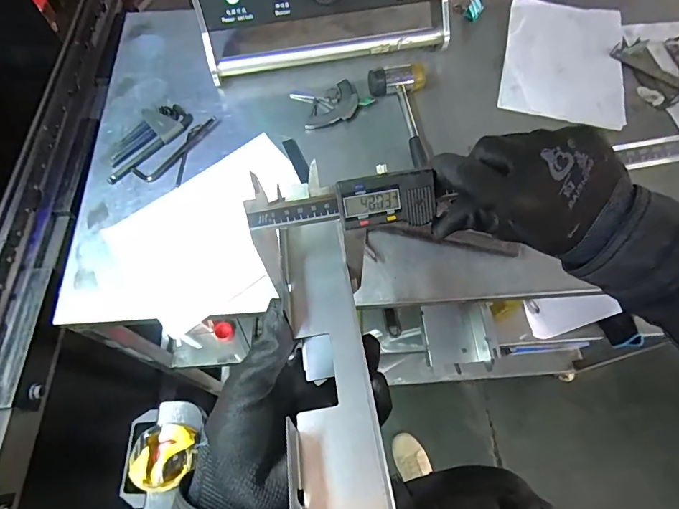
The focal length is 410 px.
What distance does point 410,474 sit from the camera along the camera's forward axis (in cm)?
131.2

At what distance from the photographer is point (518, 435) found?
142.3cm

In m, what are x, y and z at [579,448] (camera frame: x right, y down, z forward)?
(0.803, 0.650, 1.381)

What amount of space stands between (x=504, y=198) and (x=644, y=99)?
2.209 ft

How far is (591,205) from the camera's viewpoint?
0.892ft

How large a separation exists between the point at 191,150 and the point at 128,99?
0.176 meters

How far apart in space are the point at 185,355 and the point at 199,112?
0.513 m

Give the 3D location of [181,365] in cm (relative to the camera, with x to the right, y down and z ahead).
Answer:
(-34.7, 24.4, 90.5)

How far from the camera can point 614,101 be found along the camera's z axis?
0.733 meters

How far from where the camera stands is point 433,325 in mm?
855

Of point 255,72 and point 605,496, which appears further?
point 605,496

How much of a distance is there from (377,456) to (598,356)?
55.10 inches

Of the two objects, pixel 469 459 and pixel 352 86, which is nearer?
pixel 352 86

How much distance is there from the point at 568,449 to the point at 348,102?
1.367m

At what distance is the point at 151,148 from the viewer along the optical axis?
0.686m

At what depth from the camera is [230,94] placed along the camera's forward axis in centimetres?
74.9

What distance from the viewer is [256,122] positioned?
2.367ft

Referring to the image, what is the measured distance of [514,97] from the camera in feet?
2.426

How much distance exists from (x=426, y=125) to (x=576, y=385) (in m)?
1.154

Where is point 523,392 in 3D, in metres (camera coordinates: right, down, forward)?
(0.647, 0.485, 1.451)

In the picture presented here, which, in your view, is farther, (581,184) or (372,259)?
(372,259)

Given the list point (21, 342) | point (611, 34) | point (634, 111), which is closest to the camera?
point (21, 342)

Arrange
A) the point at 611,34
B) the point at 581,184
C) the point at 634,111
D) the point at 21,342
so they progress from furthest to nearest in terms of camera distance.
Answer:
the point at 611,34
the point at 634,111
the point at 21,342
the point at 581,184
